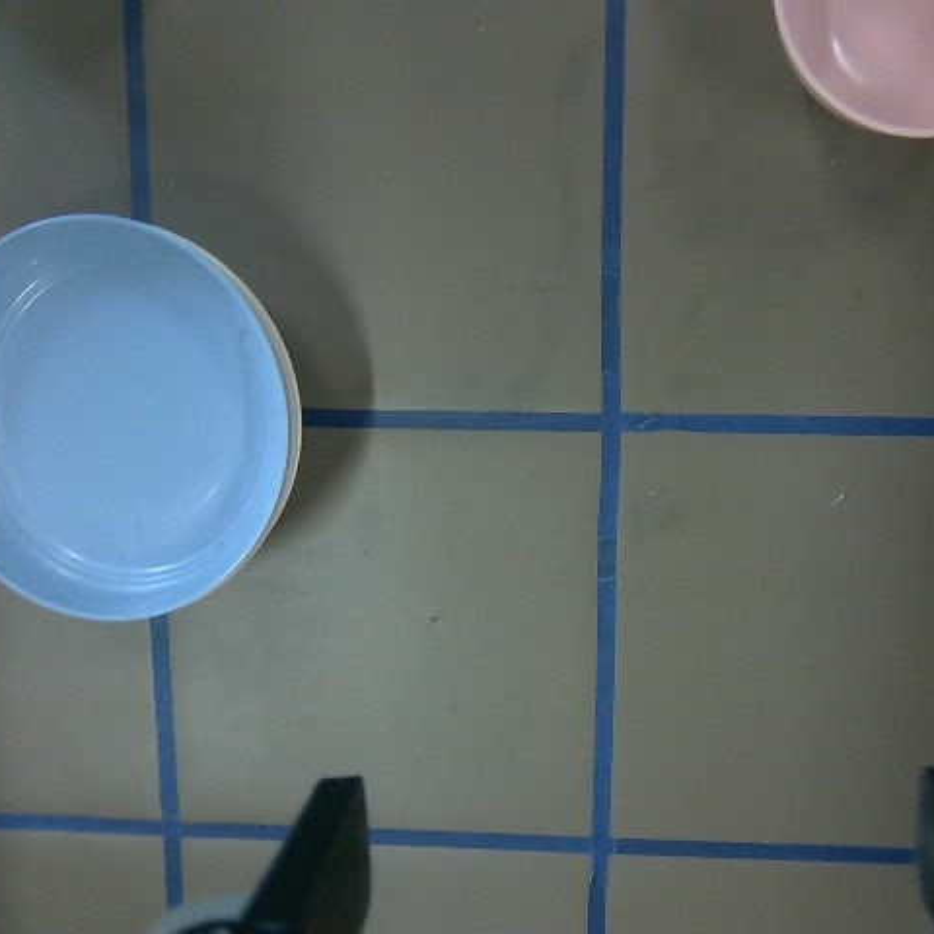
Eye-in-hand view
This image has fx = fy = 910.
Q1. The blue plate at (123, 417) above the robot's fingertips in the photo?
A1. Yes.

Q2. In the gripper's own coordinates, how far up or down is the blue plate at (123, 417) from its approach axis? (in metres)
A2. Shift 0.048 metres up.

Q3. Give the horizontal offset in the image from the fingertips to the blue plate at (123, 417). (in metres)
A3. Maybe 0.251 metres to the left.

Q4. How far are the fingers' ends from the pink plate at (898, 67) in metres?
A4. Around 0.399 metres, I'd say.

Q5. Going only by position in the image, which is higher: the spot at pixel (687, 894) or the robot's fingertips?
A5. The robot's fingertips are higher in the image.

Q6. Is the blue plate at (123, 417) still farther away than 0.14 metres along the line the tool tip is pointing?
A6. Yes.

